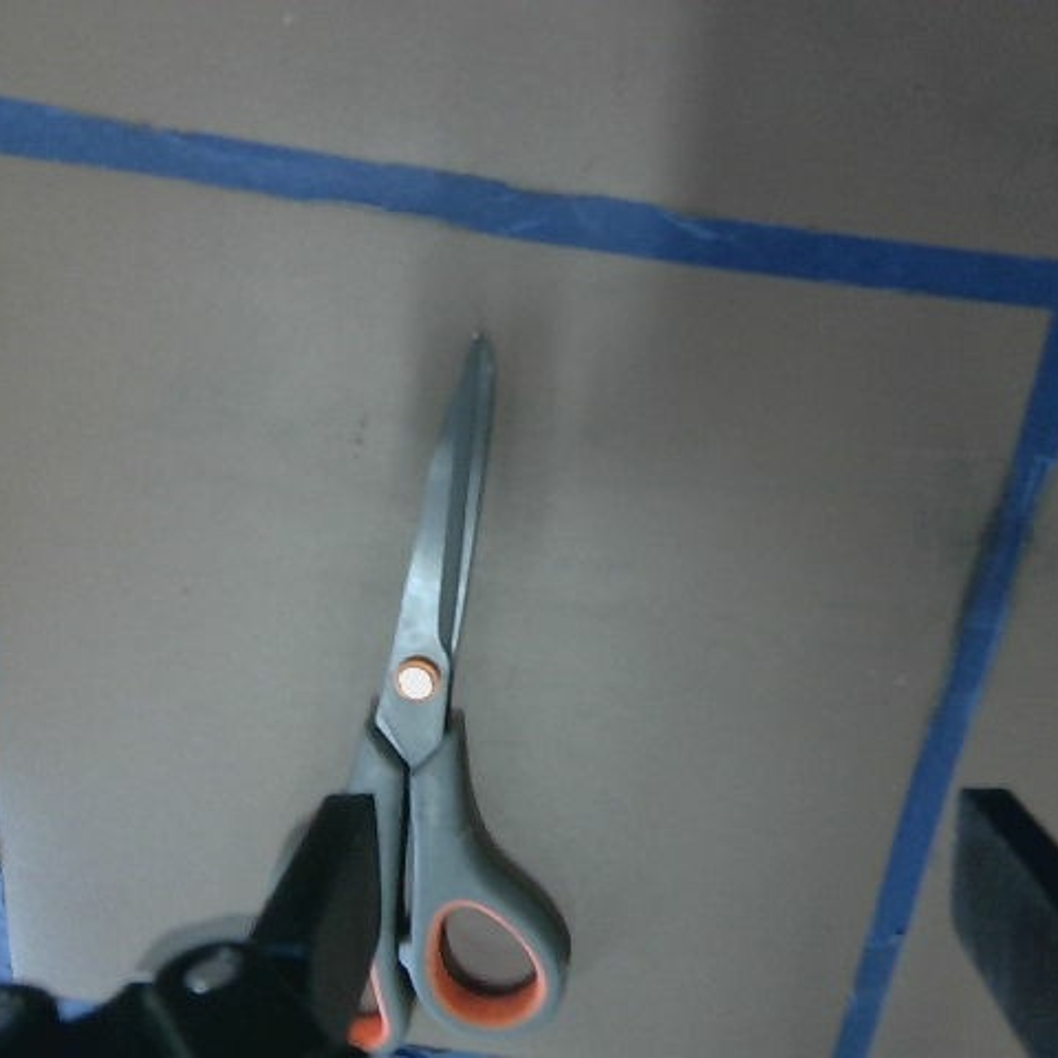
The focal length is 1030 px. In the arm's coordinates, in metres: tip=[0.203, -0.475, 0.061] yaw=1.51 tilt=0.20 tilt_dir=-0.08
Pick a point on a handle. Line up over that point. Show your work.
Handle: pixel (459, 869)
Where the gripper would land: (651, 548)
Error right in the picture ≈ -0.049 m
Error up in the picture ≈ -0.085 m
Picture right, in the arm's axes = (cos(yaw), sin(yaw)) = (cos(1.51), sin(1.51)) = (0.061, 0.998)
Picture up, in the arm's axes = (-sin(yaw), cos(yaw)) = (-0.998, 0.061)
Move = error right × picture right + error up × picture up = -0.049 × (0.061, 0.998) + (-0.085) × (-0.998, 0.061) = (0.082, -0.054) m
Goal = tip + move = (0.203, -0.475) + (0.082, -0.054) = (0.285, -0.529) m
Length of the move = √(0.082² + (-0.054)²) = 0.098 m
Already lined up (within 0.02 m)? 0.098 ≥ 0.02, so no
